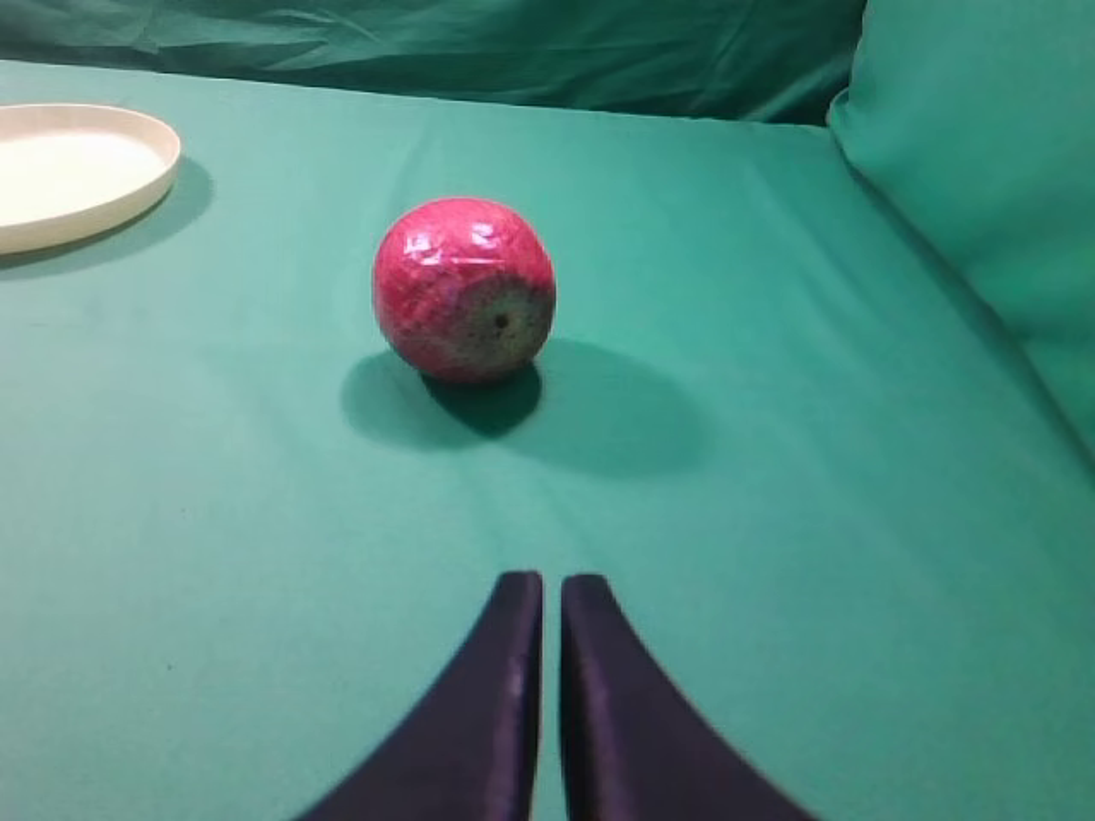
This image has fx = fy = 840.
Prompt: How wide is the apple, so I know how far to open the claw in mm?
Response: 71 mm or so.

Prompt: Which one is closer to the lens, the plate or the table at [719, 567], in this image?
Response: The table.

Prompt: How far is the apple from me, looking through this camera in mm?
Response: Its depth is about 311 mm.

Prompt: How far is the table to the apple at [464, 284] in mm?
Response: Roughly 136 mm.

